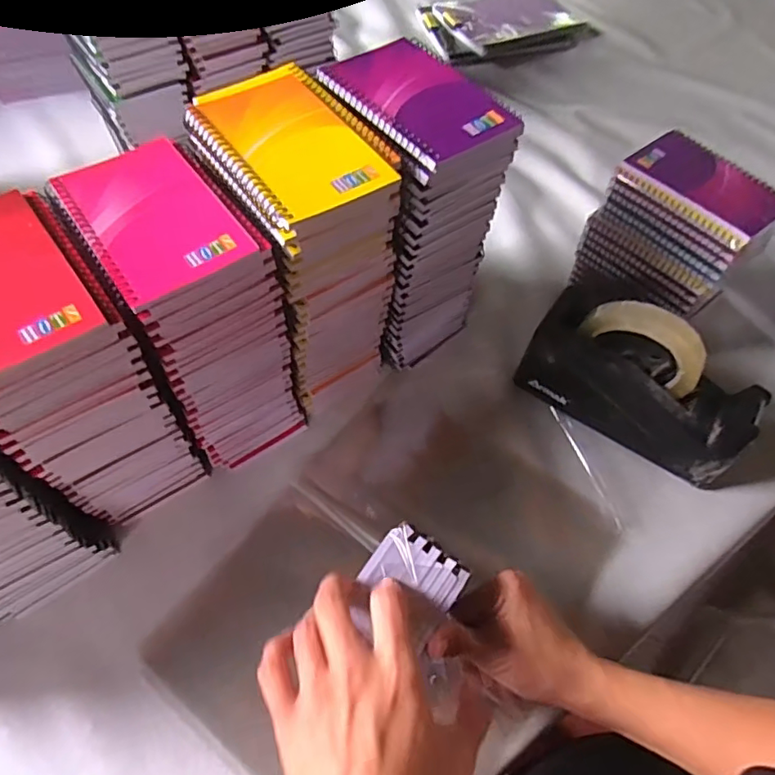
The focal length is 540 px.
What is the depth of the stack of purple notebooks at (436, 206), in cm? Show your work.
Endpoints: (393, 40), (462, 327)
Actual size ≈ 26.1 cm
Size in pixels = sqrt((462 - 393)^2 + (327 - 40)^2) = 295 px
Distance from the camera = focal length * actual size / size in pixels = 540 * 26.1 / 295 = 47.8 cm
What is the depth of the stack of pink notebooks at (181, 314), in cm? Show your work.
Endpoints: (119, 155), (286, 437)
Actual size ≈ 26.2 cm
Size in pixels = sqrt((286 - 119)^2 + (437 - 155)^2) = 328 px
Distance from the camera = focal length * actual size / size in pixels = 540 * 26.2 / 328 = 43.1 cm
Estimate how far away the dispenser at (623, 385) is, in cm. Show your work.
Endpoints: (544, 318), (751, 442)
Actual size ≈ 22.1 cm
Size in pixels = sqrt((751 - 544)^2 + (442 - 318)^2) = 241 px
Distance from the camera = focal length * actual size / size in pixels = 540 * 22.1 / 241 = 49.5 cm
